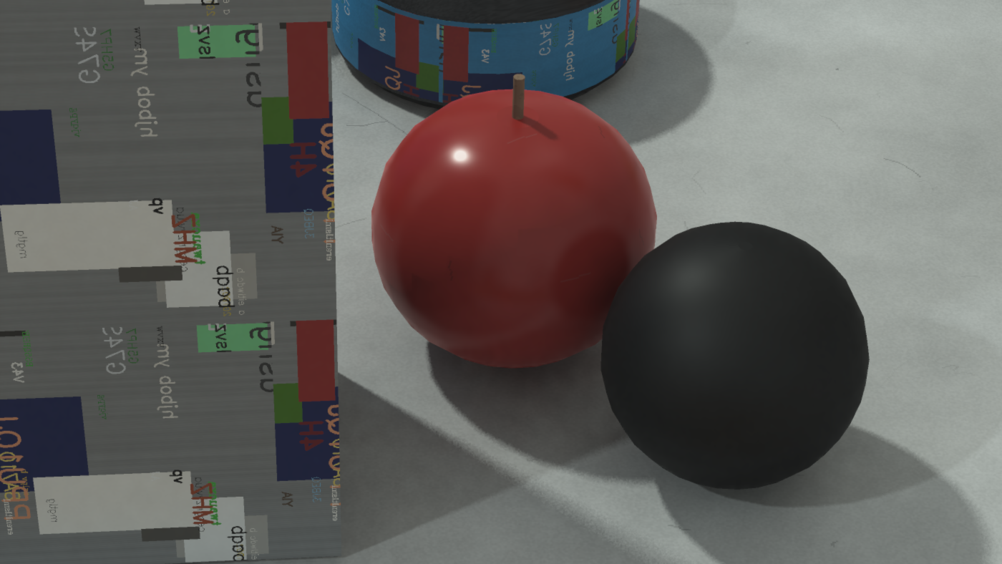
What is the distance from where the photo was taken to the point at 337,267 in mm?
571

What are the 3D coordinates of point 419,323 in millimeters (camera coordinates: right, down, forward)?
(-18, 9, 522)

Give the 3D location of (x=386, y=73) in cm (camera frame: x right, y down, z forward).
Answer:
(-3.0, -5.6, 62.8)

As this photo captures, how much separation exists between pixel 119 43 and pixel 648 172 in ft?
0.733

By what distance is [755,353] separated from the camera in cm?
47.2

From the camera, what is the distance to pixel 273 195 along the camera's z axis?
0.433 m

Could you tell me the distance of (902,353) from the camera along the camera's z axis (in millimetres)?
549

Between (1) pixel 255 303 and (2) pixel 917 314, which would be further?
(2) pixel 917 314

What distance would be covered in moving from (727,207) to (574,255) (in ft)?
0.331

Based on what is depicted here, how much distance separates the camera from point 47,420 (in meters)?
0.459

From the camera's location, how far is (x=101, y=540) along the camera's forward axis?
47.9 cm

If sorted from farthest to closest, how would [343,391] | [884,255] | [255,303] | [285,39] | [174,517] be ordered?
[884,255] → [343,391] → [174,517] → [255,303] → [285,39]

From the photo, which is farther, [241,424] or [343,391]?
[343,391]

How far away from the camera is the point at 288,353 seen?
0.455m

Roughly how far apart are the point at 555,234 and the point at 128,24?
12.6 cm

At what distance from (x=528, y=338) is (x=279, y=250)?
89mm

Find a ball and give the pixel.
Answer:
(734, 355)

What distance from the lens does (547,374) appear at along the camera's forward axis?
0.539 meters
